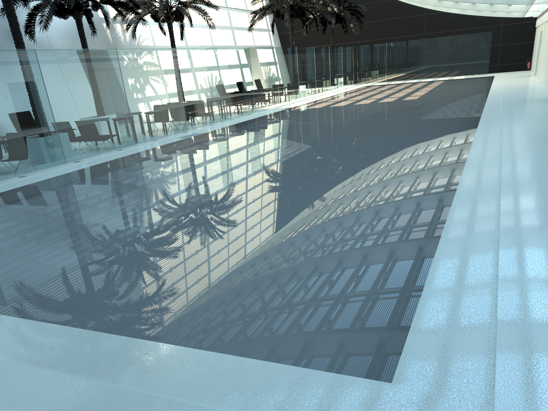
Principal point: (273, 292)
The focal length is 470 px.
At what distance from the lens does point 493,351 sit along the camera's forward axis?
117 inches

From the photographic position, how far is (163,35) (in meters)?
25.2

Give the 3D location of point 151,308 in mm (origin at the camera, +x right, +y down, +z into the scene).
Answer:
(-1060, 140, 4045)

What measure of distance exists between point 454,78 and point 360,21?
7679mm

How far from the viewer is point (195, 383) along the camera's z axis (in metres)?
2.96

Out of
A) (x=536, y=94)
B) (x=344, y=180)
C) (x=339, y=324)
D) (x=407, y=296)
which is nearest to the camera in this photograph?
(x=339, y=324)

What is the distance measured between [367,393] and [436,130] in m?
10.8

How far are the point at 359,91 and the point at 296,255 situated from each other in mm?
27204

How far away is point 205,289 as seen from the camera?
430 centimetres

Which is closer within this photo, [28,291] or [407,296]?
[407,296]

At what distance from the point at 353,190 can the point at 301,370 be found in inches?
184

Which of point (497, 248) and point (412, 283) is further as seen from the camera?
point (497, 248)

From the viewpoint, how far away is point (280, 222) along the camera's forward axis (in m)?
5.96

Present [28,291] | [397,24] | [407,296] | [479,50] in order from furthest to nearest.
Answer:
[397,24], [479,50], [28,291], [407,296]

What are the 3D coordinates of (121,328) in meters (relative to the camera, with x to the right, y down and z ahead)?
(-1.23, 0.29, 3.76)

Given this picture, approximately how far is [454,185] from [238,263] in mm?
3789

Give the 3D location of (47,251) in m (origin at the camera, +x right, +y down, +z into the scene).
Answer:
(-2.78, -0.50, 5.73)

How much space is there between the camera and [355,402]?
2675mm

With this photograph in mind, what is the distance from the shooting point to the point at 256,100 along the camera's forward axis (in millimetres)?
21286

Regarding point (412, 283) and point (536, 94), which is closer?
point (412, 283)

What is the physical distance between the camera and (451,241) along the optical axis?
4.82m

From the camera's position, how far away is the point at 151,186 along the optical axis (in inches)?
343

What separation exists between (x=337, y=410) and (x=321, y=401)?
0.39ft
